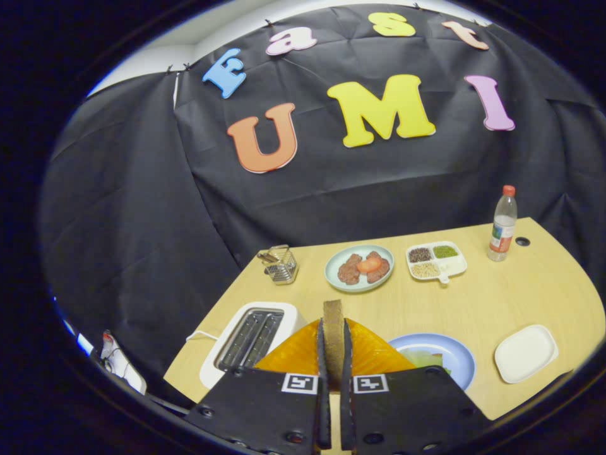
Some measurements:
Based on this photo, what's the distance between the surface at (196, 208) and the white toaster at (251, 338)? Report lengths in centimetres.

82.4

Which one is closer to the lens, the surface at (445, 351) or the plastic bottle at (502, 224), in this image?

surface at (445, 351)

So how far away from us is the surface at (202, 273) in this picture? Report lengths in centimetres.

86.8

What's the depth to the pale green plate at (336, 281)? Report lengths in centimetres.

52.5

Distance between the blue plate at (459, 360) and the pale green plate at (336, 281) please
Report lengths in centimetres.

38.7

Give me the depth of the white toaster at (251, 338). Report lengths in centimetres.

24.3

